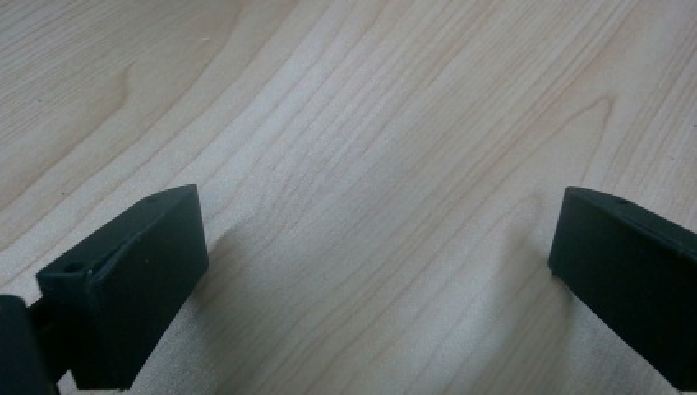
Q1. How far is the point at x=461, y=297 from where the picture was taken?
A1. roughly 11 cm

Q2. Determine whether the point at x=286, y=361 is positioned at a distance of less than 4.3 cm from the camera.
A2. no

Q3. Calculate the distance from the point at x=474, y=379 to the point at x=201, y=227.
A3. roughly 9 cm

Q4. Looking at this photo, what's the depth of the point at x=474, y=379?
A4. roughly 10 cm

Q5. For the log: distance between the point at x=286, y=361 and the point at x=487, y=224?
A5. roughly 8 cm

